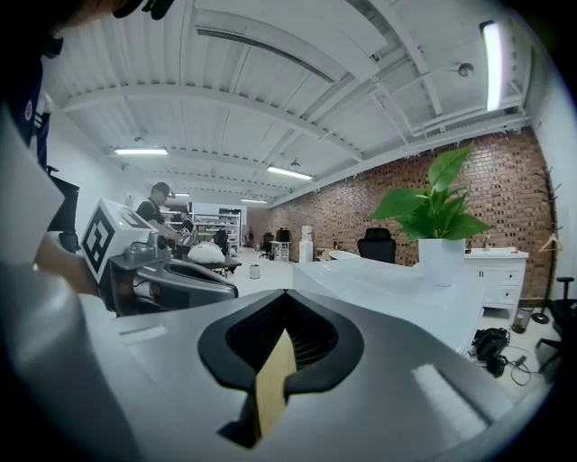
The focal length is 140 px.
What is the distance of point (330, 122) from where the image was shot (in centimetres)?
192.6

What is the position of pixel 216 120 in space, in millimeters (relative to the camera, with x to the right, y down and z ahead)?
(-1203, -1804, 1805)

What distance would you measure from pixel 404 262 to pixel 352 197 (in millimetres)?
1766

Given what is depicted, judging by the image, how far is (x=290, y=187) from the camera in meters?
5.14

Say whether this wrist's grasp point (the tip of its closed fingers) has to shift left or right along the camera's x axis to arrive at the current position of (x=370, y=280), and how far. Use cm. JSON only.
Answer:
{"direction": "right", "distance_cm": 18.2}

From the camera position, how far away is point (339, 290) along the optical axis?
0.734 ft

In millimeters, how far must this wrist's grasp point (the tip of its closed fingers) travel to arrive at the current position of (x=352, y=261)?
429

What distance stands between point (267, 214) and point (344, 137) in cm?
415.5

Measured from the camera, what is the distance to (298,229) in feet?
15.85

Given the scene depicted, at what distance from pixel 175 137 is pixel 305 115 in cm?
256.1

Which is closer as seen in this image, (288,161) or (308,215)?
(288,161)

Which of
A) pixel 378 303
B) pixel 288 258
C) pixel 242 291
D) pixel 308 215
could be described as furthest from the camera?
pixel 288 258

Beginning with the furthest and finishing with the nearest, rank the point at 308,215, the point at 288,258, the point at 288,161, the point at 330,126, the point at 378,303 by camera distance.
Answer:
the point at 288,258, the point at 308,215, the point at 288,161, the point at 330,126, the point at 378,303

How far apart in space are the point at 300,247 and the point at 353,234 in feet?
5.30

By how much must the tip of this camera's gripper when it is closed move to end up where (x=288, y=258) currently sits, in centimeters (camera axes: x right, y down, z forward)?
(4.5, 119.6, 522.8)

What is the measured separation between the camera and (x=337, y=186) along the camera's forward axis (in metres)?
3.40

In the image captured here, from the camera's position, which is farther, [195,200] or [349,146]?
[195,200]

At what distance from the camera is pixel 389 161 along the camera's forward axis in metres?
2.17

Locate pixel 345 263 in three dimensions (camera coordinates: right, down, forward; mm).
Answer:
(199, 124, 441)

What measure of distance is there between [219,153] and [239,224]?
2.97 metres

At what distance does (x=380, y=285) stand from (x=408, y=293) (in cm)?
5.7

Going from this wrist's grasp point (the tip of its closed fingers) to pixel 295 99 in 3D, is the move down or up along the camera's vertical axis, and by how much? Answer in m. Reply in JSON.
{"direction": "up", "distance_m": 1.858}

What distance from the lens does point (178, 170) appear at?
3409 millimetres

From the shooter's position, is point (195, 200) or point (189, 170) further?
point (195, 200)

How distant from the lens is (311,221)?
4.25 m

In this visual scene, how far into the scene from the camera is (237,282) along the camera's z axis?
277.8 cm

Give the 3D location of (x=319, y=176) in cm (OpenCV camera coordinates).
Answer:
(97.0, -155.7, 398.8)
